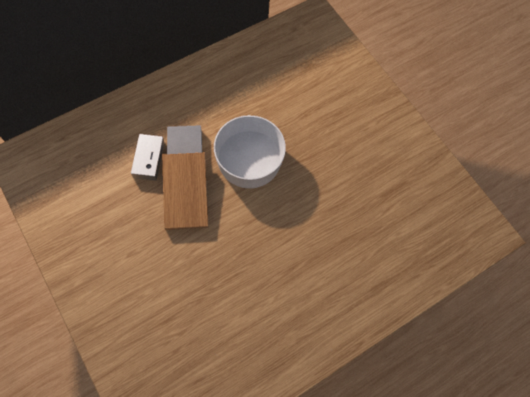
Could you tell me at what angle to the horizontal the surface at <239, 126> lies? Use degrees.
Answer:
84°
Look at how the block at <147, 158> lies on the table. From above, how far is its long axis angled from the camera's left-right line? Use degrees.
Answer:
84°
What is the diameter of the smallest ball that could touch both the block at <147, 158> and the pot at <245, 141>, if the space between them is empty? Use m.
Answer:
0.116 m
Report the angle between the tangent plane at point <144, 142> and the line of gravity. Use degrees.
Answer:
90°
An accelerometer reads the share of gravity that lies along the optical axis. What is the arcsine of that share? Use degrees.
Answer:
68°
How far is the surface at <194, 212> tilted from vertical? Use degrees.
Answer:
81°
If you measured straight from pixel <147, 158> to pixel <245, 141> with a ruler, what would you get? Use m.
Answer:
0.210 m
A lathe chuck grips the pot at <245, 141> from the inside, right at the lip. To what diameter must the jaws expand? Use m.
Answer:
0.141 m
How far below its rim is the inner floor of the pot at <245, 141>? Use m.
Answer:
0.054 m
